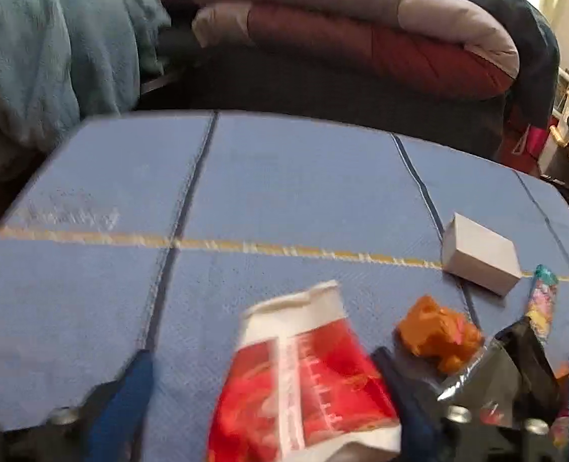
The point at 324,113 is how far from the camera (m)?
0.467
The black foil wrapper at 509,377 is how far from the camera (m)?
0.078
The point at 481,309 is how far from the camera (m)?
0.149
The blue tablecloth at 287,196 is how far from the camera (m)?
0.192
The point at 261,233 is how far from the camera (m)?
0.168
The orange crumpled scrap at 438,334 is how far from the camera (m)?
0.111
